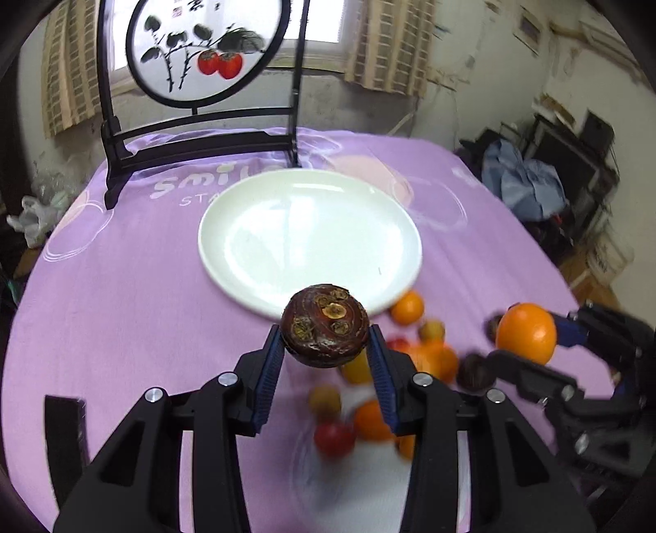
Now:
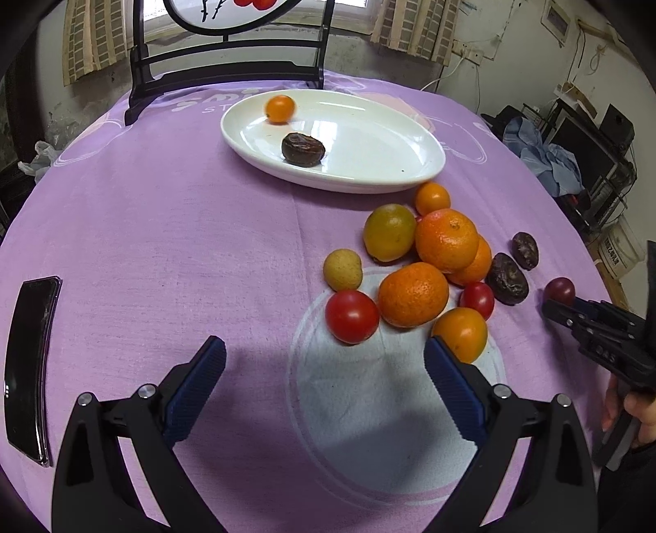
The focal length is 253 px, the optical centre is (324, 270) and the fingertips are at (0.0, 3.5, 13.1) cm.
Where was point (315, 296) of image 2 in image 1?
[304, 422]
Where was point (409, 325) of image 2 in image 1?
[382, 439]
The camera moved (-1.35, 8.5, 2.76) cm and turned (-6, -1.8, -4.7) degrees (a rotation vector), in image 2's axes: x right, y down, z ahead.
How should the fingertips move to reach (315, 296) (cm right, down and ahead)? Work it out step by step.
Same point in image 1: (304, 422)
Lens distortion: too large to triangulate
Depth ~ 16.1 cm
Right of the camera = (x - centre x) * depth / focal length = (315 - 324) * 16.1 / 253 = -0.6 cm
Down from the camera = (y - centre y) * depth / focal length = (296 - 270) * 16.1 / 253 = 1.7 cm
Offset = (right, down, depth) - fingertips = (-0.6, 1.7, 16.1) - (0.0, 3.5, 13.1) = (-0.6, -1.8, 3.0) cm
Would the fingertips close on that exact spot? no
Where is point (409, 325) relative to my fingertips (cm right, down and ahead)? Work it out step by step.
Same point in image 1: (382, 439)
Lens distortion: too large to triangulate
Depth ~ 13.8 cm
Right of the camera ~ 5.0 cm
Down from the camera ~ 3.2 cm
Offset = (right, down, depth) - fingertips = (5.0, 3.2, 13.8) - (0.0, 3.5, 13.1) = (5.0, -0.3, 0.7) cm
Would the fingertips close on that exact spot? maybe
